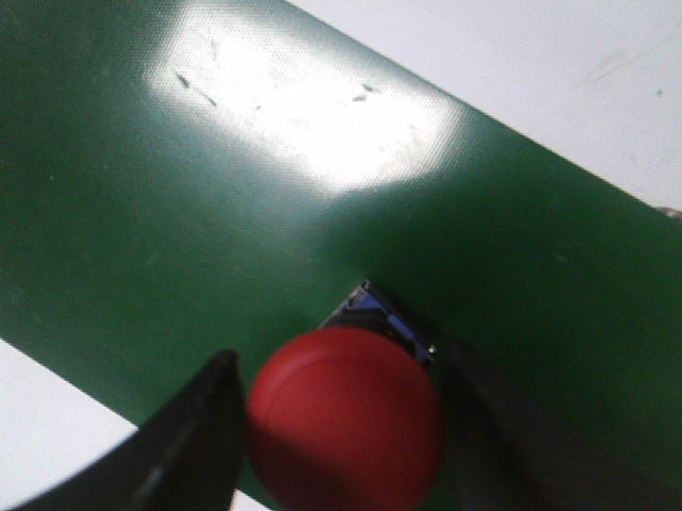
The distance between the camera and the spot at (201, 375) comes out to 0.10 meters.
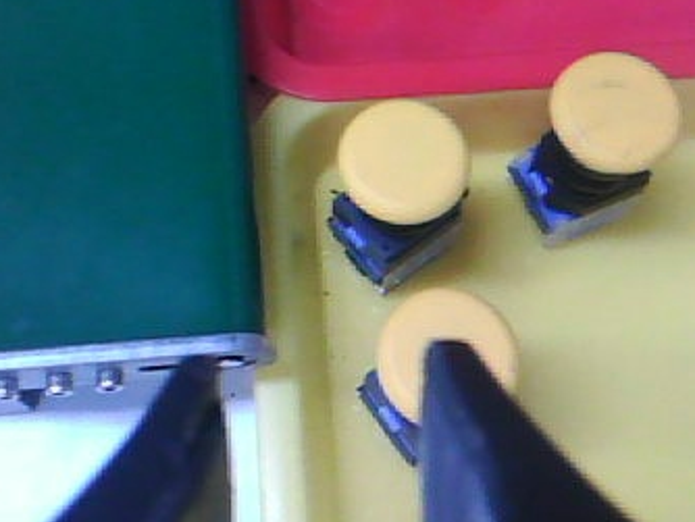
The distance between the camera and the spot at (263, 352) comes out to 0.29 meters.
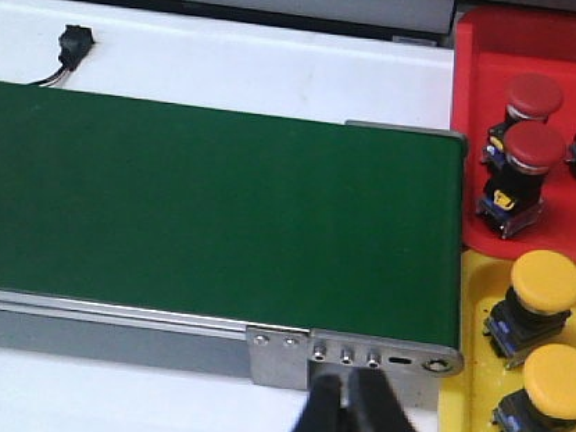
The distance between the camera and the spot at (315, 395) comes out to 0.10 meters.
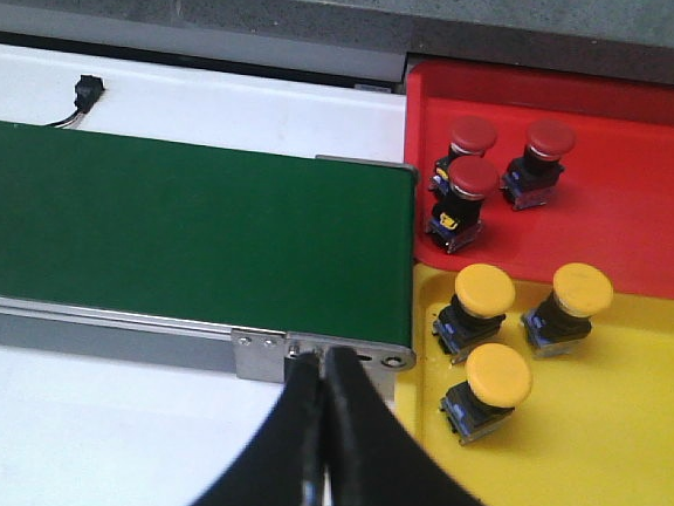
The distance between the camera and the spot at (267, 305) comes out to 0.36 meters.
